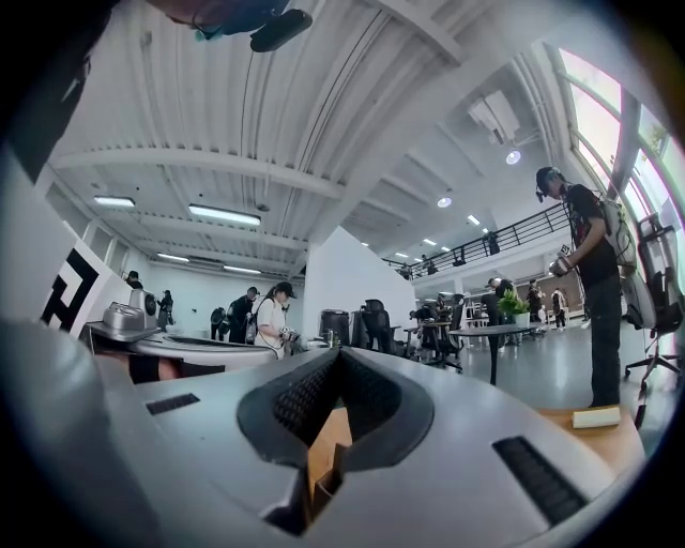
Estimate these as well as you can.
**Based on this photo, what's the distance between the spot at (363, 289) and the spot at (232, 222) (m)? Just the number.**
3.34

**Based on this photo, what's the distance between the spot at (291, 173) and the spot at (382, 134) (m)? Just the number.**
1.10

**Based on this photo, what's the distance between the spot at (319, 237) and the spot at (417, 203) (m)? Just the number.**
5.48

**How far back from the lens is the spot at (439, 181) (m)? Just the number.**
5.08

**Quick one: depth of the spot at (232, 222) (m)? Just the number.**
2.74

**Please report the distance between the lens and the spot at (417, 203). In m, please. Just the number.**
6.33

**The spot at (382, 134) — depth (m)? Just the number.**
1.29

